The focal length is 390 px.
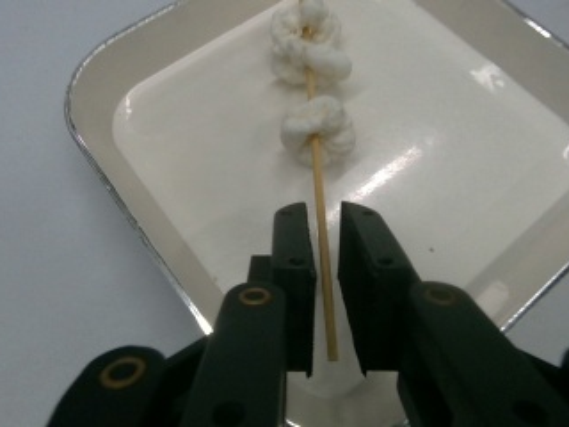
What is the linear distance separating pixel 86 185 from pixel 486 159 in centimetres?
14.1

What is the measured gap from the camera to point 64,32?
16.0 centimetres

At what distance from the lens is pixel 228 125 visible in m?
0.141

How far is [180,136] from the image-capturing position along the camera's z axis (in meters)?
0.139

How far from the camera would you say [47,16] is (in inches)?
6.43

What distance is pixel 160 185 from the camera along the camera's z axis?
0.433 ft

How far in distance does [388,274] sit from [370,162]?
0.071 metres

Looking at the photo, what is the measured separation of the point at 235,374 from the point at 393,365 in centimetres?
3.7

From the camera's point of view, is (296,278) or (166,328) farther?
(166,328)

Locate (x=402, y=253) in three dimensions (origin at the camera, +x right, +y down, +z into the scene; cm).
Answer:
(2.3, 0.8, 7.7)

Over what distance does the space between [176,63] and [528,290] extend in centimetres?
14.6

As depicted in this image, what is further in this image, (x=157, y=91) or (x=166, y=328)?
(x=157, y=91)

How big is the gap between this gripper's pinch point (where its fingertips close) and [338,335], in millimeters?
29

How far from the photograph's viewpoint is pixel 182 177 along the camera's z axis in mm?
134

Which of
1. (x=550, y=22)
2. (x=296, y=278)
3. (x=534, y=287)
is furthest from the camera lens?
(x=550, y=22)

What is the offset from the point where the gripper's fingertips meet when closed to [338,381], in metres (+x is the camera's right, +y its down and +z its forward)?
(0.006, 0.040, -0.004)

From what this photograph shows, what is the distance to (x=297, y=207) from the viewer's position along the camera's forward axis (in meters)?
0.099

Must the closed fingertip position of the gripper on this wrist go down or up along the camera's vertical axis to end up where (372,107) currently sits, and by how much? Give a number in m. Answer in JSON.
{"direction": "up", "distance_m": 0.047}

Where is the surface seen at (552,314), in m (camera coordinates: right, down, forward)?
(0.083, 0.031, 0.119)

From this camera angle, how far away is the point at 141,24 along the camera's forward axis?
5.35 inches

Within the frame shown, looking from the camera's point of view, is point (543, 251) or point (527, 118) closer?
point (543, 251)

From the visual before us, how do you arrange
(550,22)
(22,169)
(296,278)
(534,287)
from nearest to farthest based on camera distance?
1. (296,278)
2. (534,287)
3. (22,169)
4. (550,22)

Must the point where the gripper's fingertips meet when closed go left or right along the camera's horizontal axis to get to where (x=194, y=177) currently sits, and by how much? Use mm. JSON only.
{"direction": "left", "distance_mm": 40}

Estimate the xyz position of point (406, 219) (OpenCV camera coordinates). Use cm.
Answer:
(4.0, 0.2, 12.7)

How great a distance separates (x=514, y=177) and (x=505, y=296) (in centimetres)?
4.3

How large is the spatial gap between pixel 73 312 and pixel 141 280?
0.022 m

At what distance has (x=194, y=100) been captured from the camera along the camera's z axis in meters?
0.145
